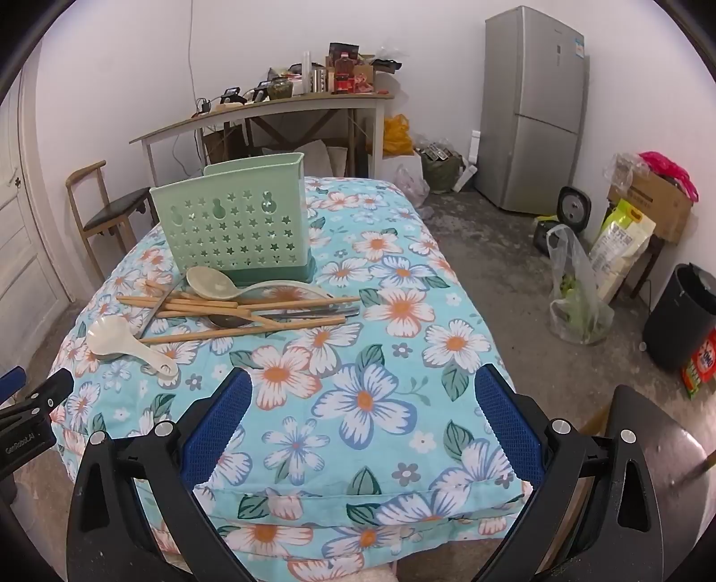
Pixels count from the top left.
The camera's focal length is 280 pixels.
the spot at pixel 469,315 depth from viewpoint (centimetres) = 27.8
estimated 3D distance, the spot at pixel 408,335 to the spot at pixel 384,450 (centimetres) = 11.5
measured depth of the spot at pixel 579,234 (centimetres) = 136.7
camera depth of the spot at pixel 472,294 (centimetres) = 108.0
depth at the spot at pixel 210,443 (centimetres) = 6.9
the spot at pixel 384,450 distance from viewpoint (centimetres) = 16.8
